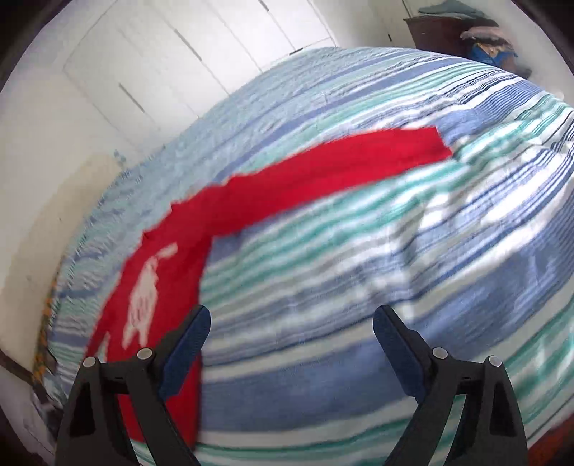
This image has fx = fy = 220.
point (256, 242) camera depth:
0.252 m
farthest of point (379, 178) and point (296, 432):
point (379, 178)
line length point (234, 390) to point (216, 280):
0.132 m
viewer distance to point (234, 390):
0.160 m
